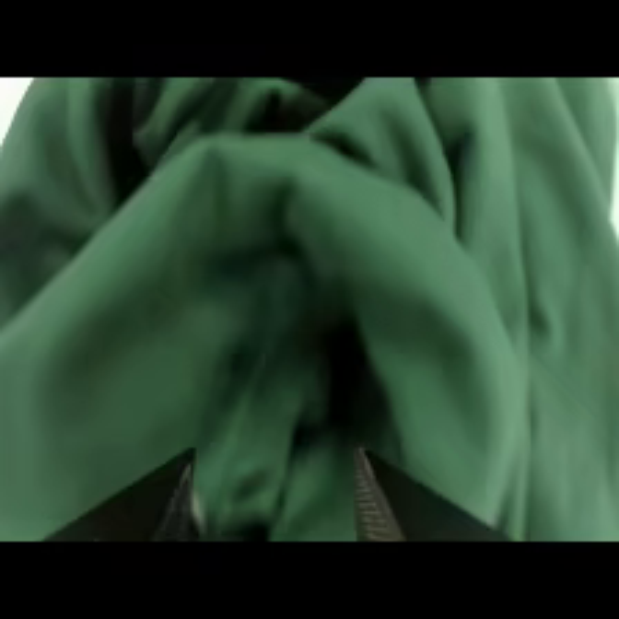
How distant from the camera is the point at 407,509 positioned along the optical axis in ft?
0.49

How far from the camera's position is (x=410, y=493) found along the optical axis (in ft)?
0.52

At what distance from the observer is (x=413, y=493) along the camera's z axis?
15.7cm

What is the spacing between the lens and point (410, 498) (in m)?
0.15
